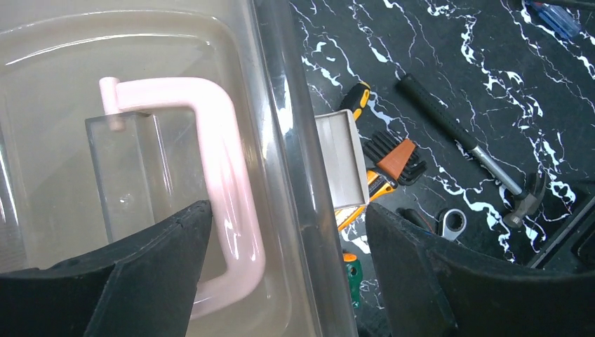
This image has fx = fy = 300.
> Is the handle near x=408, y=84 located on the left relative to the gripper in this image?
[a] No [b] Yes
[a] No
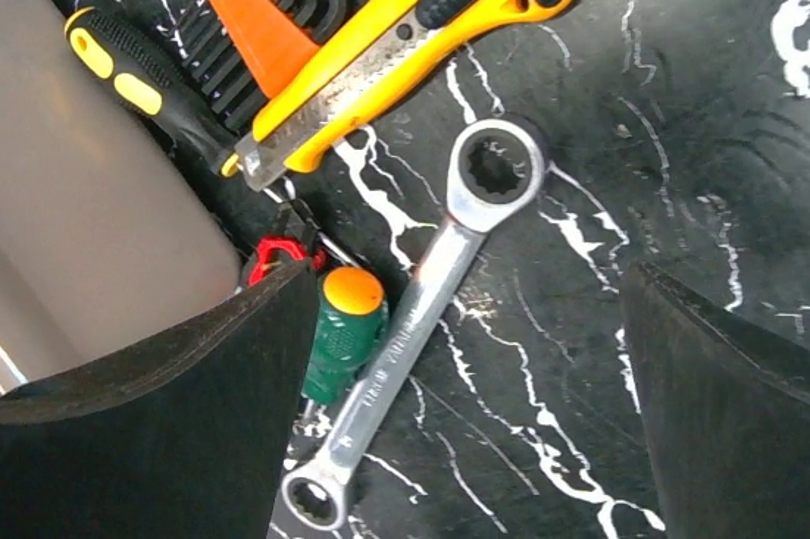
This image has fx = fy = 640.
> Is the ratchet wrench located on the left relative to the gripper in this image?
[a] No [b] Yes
[a] No
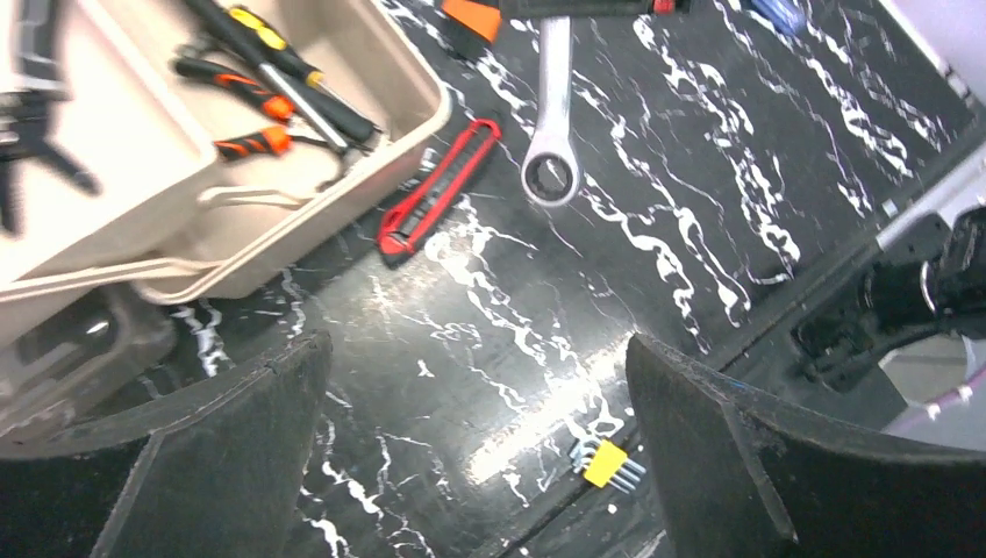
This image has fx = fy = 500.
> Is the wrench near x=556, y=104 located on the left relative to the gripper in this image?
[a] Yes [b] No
[b] No
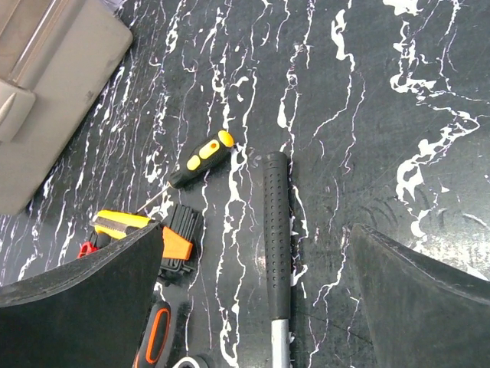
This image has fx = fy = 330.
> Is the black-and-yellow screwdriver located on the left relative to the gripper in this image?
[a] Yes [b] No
[a] Yes
